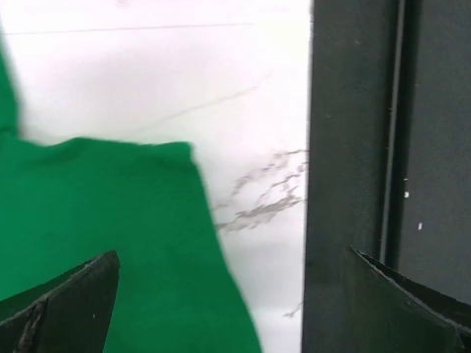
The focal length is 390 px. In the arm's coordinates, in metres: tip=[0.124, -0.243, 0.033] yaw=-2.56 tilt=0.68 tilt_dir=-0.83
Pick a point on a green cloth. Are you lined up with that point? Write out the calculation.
Green cloth: at (10, 211)
Spot straight below the gripper: (235, 241)
Offset right in the image ≈ -0.102 m
Offset up in the image ≈ 0.013 m
Image right, in the arm's axes = (cos(yaw), sin(yaw)) = (cos(-2.56), sin(-2.56)) = (-0.836, -0.549)
Image up, in the arm's axes = (-sin(yaw), cos(yaw)) = (0.549, -0.836)
Move = offset right × image right + offset up × image up = -0.102 × (-0.836, -0.549) + 0.013 × (0.549, -0.836) = (0.092, 0.045) m
Target = tip + move = (0.124, -0.243) + (0.092, 0.045) = (0.216, -0.198) m
Length of the move = √(0.092² + 0.045²) = 0.102 m
Lined up (within 0.02 m)? 0.102 ≥ 0.02, so no
